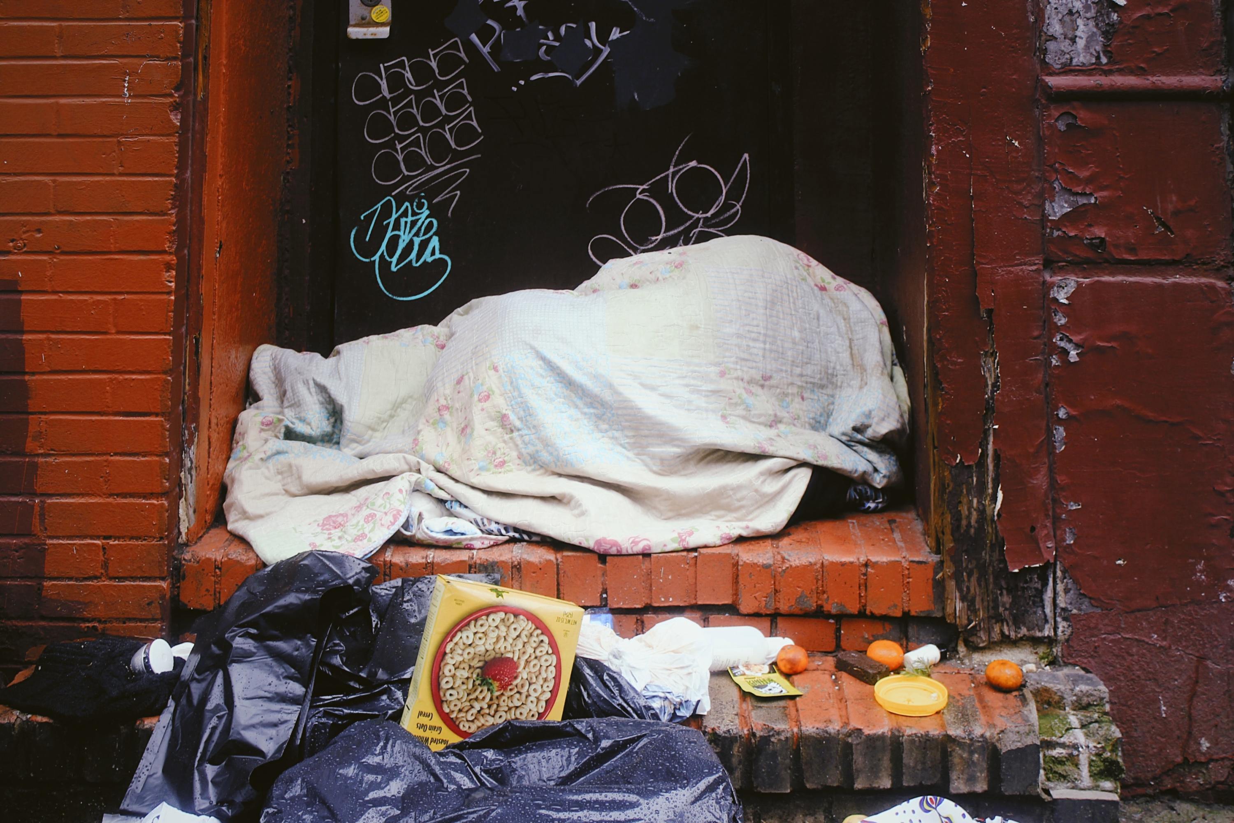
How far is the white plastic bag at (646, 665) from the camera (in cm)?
189.7
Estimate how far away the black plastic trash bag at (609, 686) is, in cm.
180.4
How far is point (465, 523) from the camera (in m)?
2.182
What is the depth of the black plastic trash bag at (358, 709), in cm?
173.2
